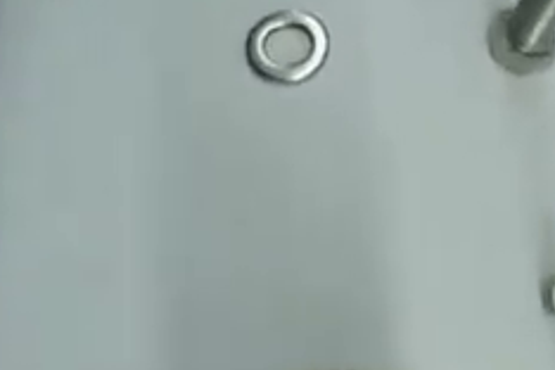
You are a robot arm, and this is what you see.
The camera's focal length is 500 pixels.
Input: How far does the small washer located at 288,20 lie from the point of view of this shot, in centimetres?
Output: 21
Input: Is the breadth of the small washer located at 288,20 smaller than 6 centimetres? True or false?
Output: true
